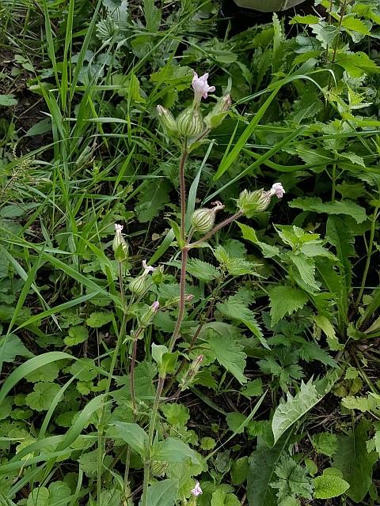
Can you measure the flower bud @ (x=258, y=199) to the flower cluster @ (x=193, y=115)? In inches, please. 3.7 in
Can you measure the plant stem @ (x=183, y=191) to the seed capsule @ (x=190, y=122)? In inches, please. 2.1 in
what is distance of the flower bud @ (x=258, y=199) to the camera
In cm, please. 62.7 cm
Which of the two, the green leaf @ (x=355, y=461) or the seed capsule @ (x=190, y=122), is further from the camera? The green leaf
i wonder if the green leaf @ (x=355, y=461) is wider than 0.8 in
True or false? True
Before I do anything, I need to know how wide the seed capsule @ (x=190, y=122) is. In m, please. 0.017 m
